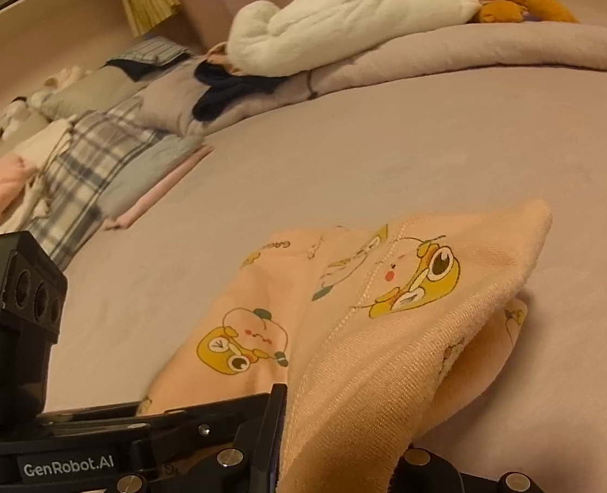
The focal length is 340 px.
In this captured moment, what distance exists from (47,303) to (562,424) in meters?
0.247

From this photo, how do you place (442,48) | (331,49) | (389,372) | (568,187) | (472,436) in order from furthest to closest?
1. (331,49)
2. (442,48)
3. (568,187)
4. (472,436)
5. (389,372)

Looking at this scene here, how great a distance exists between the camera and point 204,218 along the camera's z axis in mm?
431

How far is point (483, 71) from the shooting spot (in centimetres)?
46.1

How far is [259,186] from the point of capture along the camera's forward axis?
427 mm

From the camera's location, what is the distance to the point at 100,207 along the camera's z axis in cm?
68.9

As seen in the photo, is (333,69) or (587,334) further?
(333,69)

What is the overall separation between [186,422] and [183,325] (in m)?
0.169

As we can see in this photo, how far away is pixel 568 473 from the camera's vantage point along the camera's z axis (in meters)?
0.078

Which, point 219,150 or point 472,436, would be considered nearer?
point 472,436

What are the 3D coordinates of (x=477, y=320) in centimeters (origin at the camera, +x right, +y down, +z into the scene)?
(4.1, 1.6, 7.1)

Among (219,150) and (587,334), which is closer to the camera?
(587,334)

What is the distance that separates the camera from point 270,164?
18.52 inches

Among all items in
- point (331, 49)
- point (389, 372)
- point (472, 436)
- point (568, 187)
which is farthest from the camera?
point (331, 49)

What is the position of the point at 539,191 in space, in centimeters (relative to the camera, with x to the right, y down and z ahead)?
(17.4, -5.0, 20.6)

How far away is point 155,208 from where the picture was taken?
603 millimetres

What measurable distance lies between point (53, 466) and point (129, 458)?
31 mm

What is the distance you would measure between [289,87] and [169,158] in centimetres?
30.5

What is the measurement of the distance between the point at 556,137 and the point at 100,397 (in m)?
0.504

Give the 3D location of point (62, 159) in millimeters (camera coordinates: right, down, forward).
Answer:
(-681, -284, 756)

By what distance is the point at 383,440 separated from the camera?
5.8 centimetres

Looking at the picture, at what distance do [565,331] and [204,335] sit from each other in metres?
0.184

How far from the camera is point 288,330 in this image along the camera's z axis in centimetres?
17.0
